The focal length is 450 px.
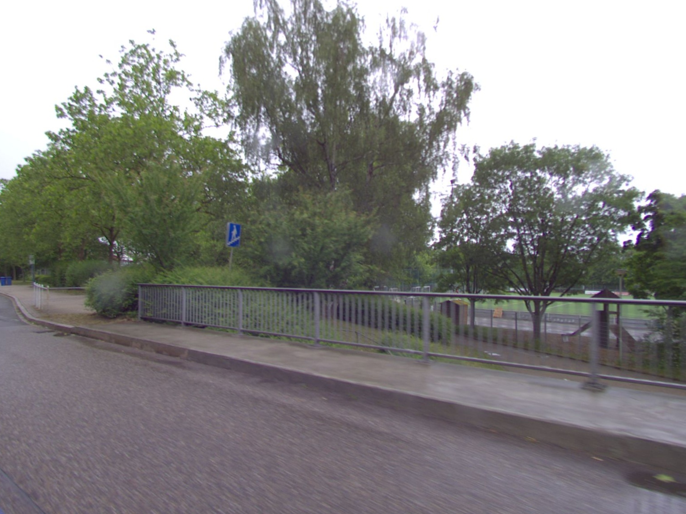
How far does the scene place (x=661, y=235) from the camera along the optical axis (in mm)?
28544

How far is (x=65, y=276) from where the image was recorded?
36.9 meters

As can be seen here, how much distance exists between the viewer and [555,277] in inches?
1371

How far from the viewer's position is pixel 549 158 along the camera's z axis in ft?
88.1

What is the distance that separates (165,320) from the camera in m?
11.0

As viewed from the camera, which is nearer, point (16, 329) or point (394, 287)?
point (16, 329)

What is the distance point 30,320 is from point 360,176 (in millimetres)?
14897

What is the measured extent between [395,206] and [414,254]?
14.2ft

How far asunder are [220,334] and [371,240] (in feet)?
18.7

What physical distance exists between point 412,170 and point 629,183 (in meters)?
16.8

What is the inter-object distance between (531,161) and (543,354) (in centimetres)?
1141

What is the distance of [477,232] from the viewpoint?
33426 millimetres

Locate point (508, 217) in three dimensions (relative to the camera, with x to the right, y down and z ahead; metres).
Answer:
(11.72, -2.72, 32.75)

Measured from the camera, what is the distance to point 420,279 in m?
38.6

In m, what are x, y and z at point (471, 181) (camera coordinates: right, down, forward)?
(9.63, -5.57, 34.54)

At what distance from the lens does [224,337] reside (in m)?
10.4

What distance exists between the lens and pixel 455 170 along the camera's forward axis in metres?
17.0

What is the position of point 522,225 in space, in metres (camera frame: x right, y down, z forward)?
(11.24, -1.90, 28.99)

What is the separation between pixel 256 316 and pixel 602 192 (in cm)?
2364

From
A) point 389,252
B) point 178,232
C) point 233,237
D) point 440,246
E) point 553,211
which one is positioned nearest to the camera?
point 178,232

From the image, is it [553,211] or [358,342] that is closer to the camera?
[358,342]

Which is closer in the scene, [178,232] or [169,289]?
[169,289]

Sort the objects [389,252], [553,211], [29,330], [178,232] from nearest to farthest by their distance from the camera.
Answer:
[178,232] → [29,330] → [389,252] → [553,211]
